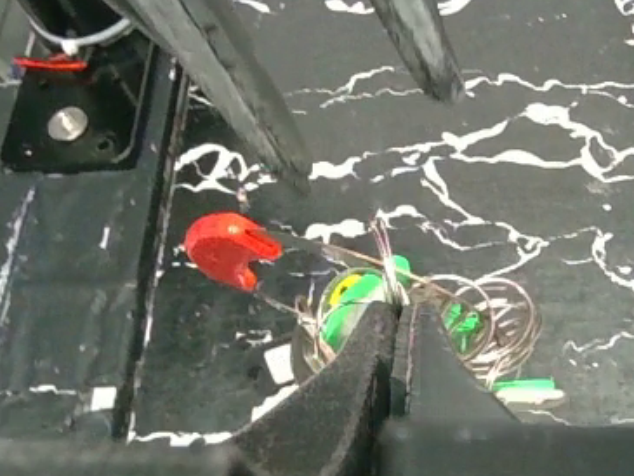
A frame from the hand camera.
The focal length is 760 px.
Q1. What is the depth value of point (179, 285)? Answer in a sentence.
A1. Its depth is about 35.7 centimetres.

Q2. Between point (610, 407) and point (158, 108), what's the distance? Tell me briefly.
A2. approx 26.6 centimetres

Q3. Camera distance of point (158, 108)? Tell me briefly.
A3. Looks like 40.6 centimetres.

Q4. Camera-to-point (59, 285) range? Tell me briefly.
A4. Close to 37.3 centimetres.

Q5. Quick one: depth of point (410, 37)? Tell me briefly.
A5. Looks like 10.8 centimetres.

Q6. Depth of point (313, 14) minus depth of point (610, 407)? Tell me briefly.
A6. 12.5 centimetres more distance.

